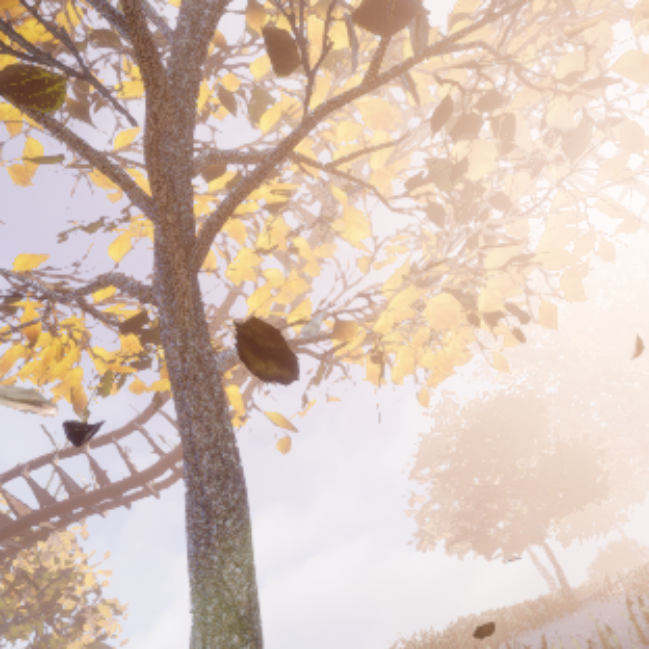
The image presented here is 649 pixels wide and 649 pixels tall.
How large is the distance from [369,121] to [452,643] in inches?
1050

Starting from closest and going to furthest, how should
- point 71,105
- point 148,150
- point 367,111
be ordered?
point 148,150, point 367,111, point 71,105

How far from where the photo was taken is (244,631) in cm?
397

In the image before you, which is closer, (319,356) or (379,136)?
(319,356)

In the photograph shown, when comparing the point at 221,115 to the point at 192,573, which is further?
the point at 221,115

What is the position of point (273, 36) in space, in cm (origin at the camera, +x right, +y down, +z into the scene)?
(-27, -176, 460)

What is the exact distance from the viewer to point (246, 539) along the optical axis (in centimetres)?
435

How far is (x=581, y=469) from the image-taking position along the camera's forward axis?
1247 inches

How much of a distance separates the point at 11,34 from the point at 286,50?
155cm

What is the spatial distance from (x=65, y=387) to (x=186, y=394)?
6.91 m

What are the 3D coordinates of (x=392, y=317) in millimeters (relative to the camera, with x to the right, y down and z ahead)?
(762, -41, 7253)

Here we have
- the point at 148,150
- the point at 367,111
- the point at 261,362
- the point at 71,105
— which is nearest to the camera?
the point at 261,362

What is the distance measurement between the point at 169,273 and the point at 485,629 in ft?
12.2

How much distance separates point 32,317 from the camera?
8265mm

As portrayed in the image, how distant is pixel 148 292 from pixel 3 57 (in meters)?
4.37

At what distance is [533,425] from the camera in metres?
35.6

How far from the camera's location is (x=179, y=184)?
215 inches

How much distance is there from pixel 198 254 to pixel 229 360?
0.83 m

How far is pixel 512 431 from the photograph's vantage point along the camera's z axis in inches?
1361

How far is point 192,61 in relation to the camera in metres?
5.89

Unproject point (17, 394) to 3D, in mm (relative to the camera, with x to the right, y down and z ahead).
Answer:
(-1563, 399, 3727)

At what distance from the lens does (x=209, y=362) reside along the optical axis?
4.97m

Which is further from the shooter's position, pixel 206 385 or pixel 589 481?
pixel 589 481
